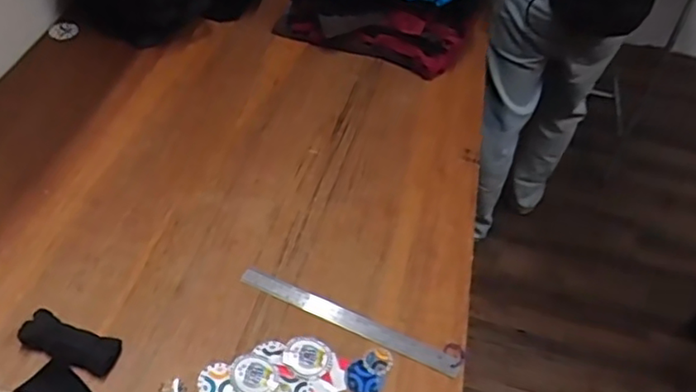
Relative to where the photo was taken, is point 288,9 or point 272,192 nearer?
point 272,192

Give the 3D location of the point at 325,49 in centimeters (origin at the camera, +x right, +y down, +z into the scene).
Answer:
(-4.9, -30.6, 126.0)

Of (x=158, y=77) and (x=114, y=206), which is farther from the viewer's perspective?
(x=158, y=77)

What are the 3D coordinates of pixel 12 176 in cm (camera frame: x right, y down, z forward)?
(-55.7, -3.2, 96.4)

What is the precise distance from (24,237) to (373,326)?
0.53 m

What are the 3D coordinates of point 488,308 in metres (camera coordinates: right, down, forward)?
(0.423, 0.339, 1.874)

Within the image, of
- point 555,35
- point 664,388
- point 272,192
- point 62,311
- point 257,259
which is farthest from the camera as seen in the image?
point 664,388

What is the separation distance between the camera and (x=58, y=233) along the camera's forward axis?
2.907ft

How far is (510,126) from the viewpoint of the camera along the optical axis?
64.63 inches

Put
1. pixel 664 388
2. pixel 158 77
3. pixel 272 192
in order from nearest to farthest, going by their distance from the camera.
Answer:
1. pixel 272 192
2. pixel 158 77
3. pixel 664 388

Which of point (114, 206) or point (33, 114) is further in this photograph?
point (33, 114)

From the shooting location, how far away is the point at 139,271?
0.85 m

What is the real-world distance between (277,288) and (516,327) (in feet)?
3.86

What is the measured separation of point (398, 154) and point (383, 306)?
341 millimetres

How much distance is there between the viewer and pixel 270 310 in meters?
0.86

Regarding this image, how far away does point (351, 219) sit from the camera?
992mm

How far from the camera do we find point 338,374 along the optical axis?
2.645 ft

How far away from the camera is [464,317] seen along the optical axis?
892 mm

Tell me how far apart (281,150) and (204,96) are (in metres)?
0.20

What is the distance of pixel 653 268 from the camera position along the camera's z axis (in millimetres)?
2015

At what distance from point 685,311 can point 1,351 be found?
1.92 m

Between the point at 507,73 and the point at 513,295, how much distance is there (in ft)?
2.38

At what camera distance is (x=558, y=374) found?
1766 millimetres
